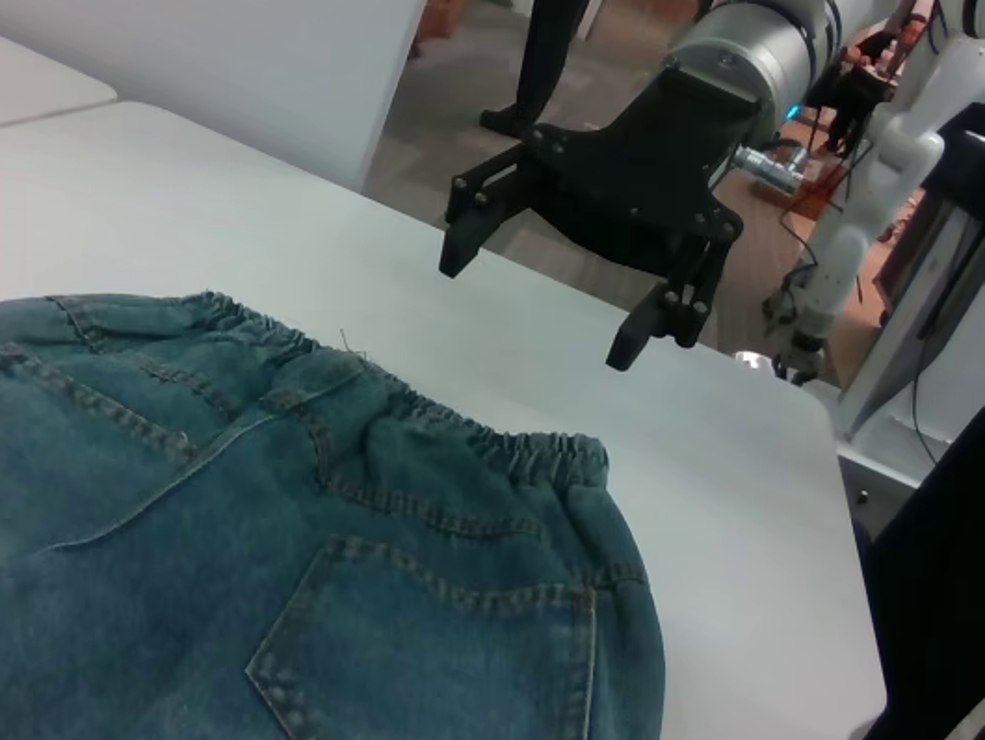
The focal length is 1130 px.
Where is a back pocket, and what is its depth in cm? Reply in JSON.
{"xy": [430, 696], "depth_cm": 35.1}
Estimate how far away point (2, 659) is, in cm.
30.9
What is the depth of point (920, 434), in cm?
211.6
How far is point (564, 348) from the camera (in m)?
0.74
